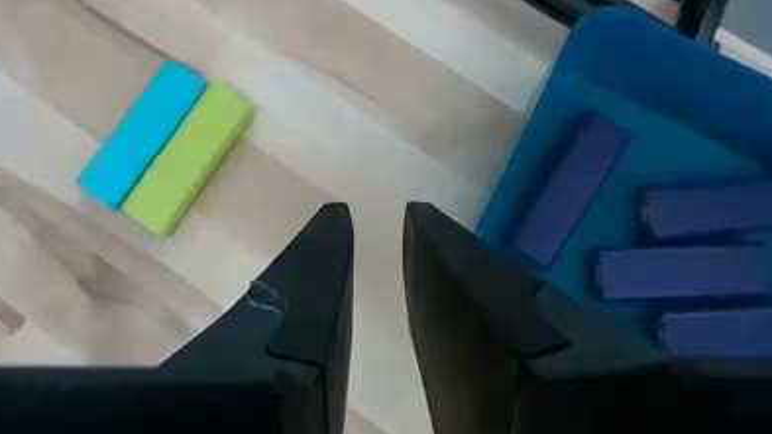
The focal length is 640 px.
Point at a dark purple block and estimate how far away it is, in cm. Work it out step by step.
Pixel: (757, 203)
Edges: (727, 182), (732, 231)
Apparent size = √((732 - 727)² + (231 - 182)²) = 49 px
Actual size ≈ 2.2 cm
Depth = focal length × actual size / apparent size = 640 × 2.2 / 49 = 28.7 cm
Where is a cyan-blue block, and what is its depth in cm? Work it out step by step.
Pixel: (160, 110)
Edges: (94, 197), (189, 69)
Apparent size = √((189 - 94)² + (197 - 69)²) = 159 px
Actual size ≈ 7.6 cm
Depth = focal length × actual size / apparent size = 640 × 7.6 / 159 = 30.6 cm
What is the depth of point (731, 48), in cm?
31.9
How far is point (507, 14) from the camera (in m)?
0.330
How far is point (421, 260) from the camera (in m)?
0.093
